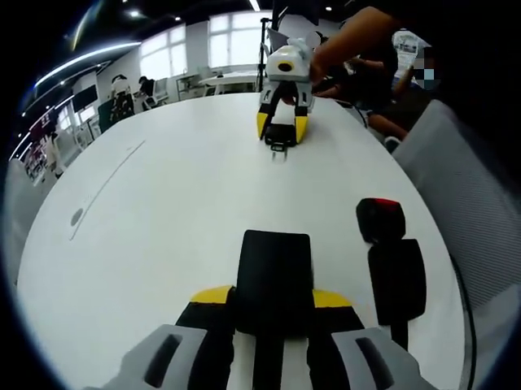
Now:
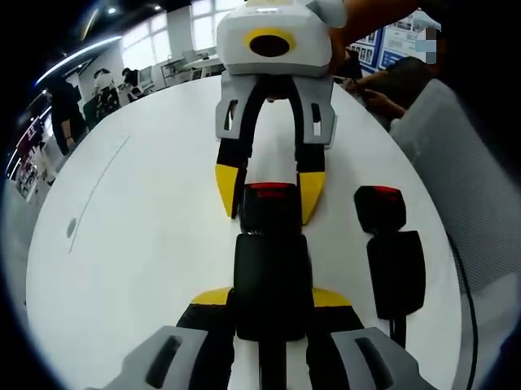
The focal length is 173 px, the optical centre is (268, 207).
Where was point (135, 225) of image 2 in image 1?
[143, 222]
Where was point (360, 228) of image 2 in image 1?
[361, 238]
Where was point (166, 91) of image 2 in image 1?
[179, 104]
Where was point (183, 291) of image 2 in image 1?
[185, 287]
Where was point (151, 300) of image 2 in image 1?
[150, 294]
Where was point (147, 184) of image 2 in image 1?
[158, 186]
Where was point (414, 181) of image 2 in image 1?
[414, 197]
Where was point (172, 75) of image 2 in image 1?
[187, 89]
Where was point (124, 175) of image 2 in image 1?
[136, 176]
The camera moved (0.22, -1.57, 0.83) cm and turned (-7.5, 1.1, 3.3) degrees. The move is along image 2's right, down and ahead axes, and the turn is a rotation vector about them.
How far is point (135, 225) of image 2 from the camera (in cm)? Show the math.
Same point in image 1: (143, 222)
Lens distortion: too large to triangulate
Depth ≈ 15.4 cm
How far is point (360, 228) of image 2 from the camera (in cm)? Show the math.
Same point in image 1: (361, 238)
Lens distortion: too large to triangulate
Depth ≈ 15.2 cm
